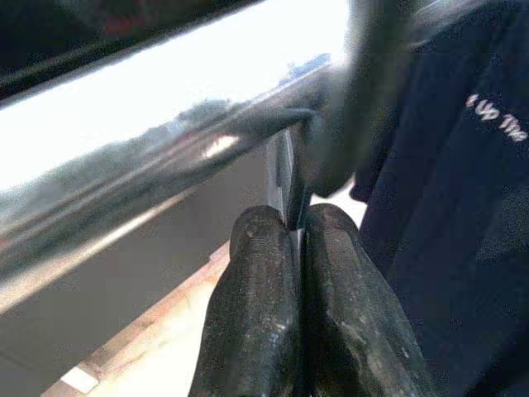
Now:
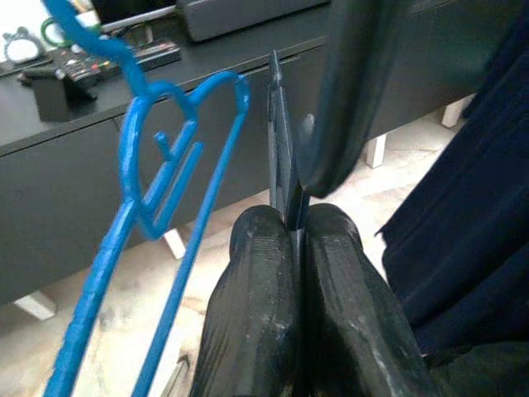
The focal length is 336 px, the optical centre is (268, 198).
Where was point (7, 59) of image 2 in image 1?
out of view
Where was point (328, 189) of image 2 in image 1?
on the gripper
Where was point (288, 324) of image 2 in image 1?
on the gripper
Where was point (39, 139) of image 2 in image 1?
out of view
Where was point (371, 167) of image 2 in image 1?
hidden
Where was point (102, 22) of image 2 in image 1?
out of view
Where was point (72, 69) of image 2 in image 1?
out of view
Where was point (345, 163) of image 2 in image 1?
on the gripper
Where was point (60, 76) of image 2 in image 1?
out of view
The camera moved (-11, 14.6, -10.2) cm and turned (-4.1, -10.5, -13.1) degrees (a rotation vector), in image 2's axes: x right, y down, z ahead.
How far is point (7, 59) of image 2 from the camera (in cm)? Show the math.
Same point in image 1: out of view, so can't triangulate
Estimated depth ≈ 76.6 cm
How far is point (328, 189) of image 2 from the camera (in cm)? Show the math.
Same point in image 1: it moves with the camera, so can't triangulate
Estimated depth ≈ 6.1 cm
